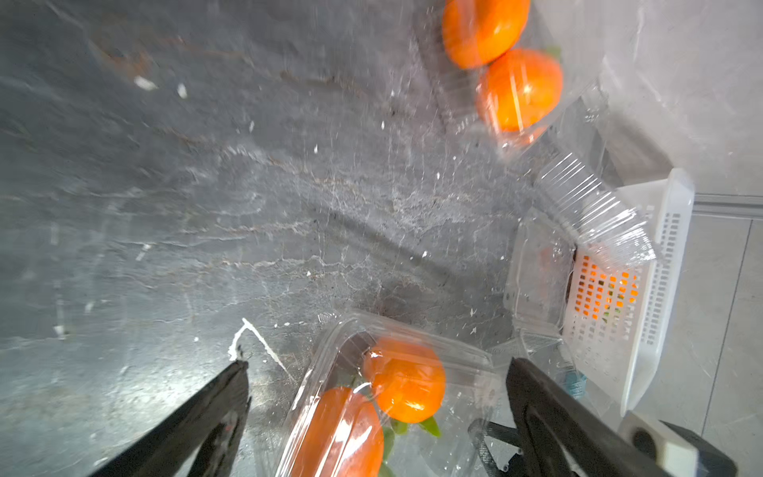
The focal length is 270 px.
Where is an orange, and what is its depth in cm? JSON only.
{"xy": [483, 25], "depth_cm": 17.7}
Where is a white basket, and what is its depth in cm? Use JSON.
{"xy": [618, 303], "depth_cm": 39.9}
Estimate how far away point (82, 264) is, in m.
0.122
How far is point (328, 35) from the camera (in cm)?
17.1
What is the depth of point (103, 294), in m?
0.127
